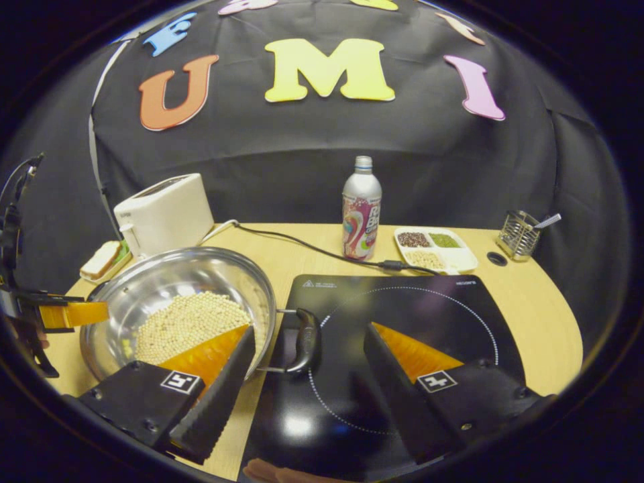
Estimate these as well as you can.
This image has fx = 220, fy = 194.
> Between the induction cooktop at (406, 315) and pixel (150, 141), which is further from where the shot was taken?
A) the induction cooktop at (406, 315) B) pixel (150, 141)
B) pixel (150, 141)
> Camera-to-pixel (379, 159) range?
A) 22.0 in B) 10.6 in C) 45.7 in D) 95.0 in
A) 22.0 in
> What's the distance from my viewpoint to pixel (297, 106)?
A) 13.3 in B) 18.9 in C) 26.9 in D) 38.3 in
B) 18.9 in
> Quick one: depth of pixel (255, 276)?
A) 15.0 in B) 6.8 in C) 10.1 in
C) 10.1 in
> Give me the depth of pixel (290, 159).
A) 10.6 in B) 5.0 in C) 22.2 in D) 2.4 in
C) 22.2 in
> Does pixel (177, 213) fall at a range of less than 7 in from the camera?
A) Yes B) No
B) No
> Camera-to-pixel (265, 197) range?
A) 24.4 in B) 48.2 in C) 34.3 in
A) 24.4 in
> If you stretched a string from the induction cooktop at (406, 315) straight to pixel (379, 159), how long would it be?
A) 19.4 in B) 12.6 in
A) 19.4 in
